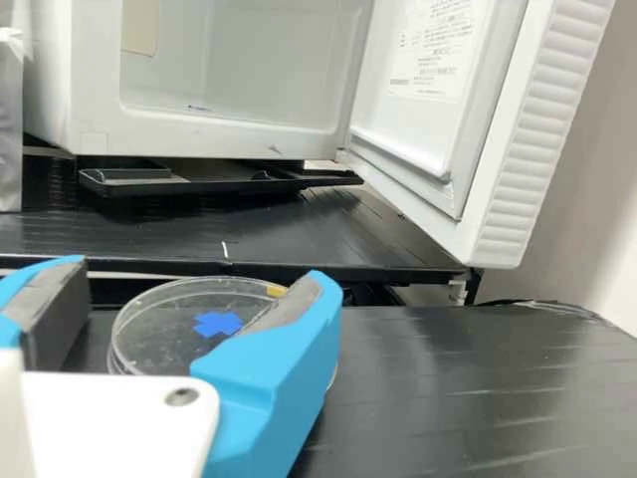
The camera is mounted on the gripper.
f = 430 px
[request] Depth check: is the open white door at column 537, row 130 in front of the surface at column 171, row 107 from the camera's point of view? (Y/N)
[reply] Y
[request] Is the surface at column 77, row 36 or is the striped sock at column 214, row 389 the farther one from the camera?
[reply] The camera can't see the striped sock from here.
